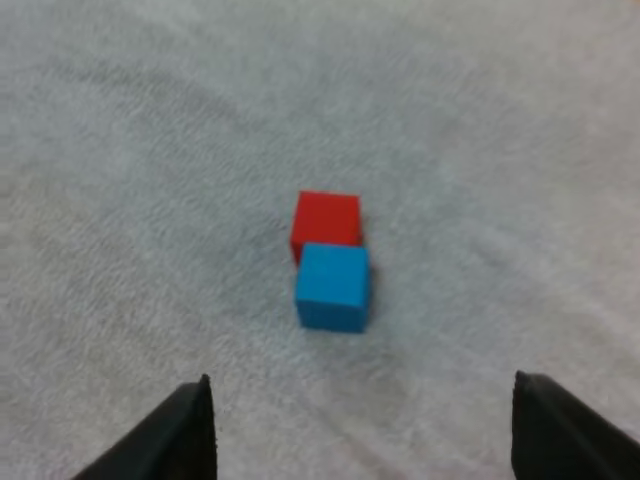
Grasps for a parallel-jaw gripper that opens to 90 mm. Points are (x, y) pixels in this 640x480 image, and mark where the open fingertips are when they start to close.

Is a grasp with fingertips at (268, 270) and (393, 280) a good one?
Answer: Yes

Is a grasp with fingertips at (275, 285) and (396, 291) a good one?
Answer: Yes

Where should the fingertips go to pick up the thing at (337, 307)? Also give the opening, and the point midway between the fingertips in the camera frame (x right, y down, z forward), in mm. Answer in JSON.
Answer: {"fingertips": [[276, 264], [387, 273]], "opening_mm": 68, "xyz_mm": [3, 12, 370]}

